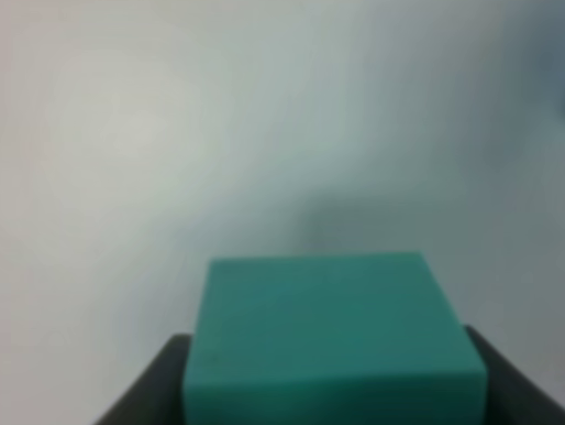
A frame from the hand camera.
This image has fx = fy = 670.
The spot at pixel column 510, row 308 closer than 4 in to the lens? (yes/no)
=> No.
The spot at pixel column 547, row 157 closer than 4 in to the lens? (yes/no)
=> No.
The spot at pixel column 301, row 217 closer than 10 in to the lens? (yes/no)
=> Yes.
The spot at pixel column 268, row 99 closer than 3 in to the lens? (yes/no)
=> No.
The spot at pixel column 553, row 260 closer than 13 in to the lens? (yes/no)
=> Yes.
